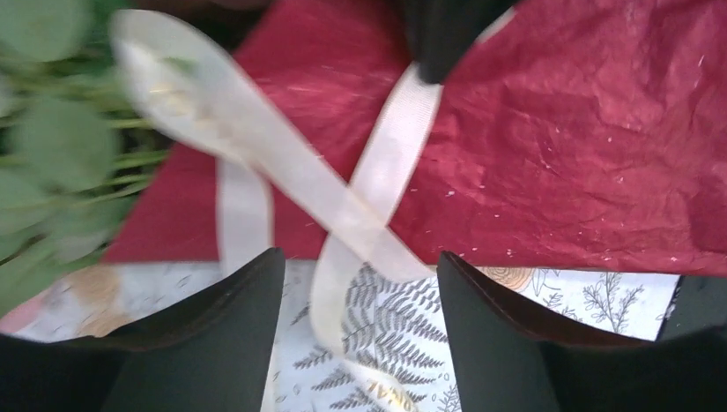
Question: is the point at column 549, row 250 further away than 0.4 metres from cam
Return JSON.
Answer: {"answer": false}

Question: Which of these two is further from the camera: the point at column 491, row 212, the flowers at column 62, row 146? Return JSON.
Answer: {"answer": "point at column 491, row 212"}

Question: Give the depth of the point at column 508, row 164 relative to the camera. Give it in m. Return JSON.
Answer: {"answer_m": 0.18}

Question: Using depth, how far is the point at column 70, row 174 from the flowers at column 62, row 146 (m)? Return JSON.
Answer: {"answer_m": 0.01}

